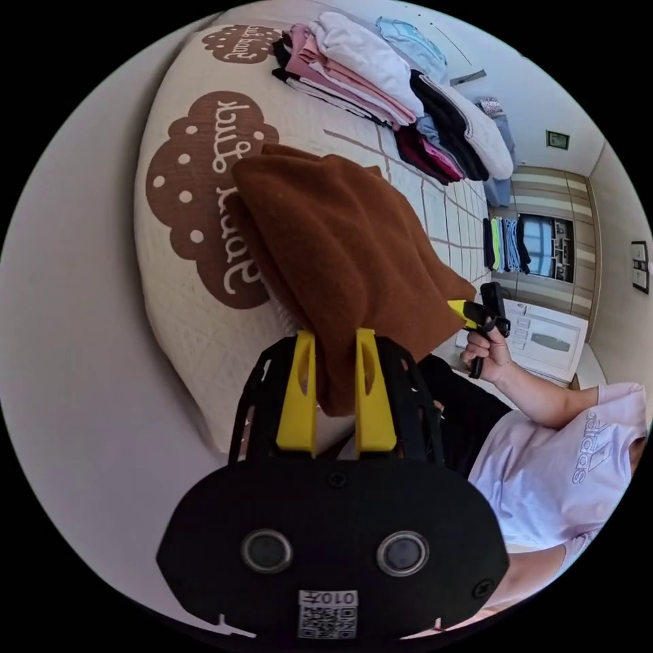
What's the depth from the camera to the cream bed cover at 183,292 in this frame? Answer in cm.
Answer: 20.9 centimeters
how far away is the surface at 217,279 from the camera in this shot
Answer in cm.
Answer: 23.0 centimeters
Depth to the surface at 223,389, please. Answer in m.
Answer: 0.271 meters
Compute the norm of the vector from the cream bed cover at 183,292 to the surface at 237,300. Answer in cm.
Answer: 7.7 centimeters
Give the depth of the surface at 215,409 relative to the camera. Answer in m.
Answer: 0.272 meters
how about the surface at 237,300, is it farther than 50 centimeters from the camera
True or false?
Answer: false
